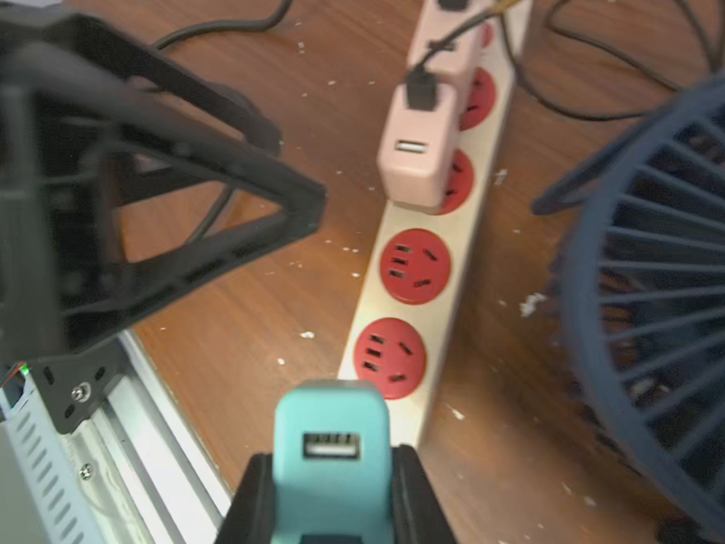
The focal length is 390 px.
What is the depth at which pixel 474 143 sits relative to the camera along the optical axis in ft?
0.648

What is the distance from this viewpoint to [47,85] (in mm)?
68

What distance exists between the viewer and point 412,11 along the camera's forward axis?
0.256 meters

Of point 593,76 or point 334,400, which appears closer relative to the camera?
point 334,400

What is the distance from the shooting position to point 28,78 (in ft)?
0.215

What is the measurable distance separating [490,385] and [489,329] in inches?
1.03

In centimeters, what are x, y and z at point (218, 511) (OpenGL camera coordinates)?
(-8.9, -13.7, -23.7)

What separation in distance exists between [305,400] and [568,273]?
0.279 feet

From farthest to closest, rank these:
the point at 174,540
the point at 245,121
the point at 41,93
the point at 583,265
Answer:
1. the point at 174,540
2. the point at 245,121
3. the point at 583,265
4. the point at 41,93

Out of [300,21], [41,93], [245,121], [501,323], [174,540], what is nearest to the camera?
[41,93]

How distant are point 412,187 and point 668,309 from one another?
0.298 ft

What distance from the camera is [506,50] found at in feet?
0.665

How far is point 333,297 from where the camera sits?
0.237 metres

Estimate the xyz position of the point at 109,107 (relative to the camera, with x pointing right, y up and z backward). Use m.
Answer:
(-0.054, 0.033, -0.076)

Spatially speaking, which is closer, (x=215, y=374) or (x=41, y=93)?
(x=41, y=93)

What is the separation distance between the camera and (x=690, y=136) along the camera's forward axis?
0.123 m

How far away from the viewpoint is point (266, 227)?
11.4cm

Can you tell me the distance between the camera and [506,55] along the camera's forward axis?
203mm

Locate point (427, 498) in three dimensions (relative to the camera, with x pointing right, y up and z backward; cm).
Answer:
(1.1, -3.8, -7.4)

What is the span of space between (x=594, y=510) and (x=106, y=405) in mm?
299

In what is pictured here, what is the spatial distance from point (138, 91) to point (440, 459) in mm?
198

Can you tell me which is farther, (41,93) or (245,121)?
(245,121)

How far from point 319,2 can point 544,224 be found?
0.215 meters
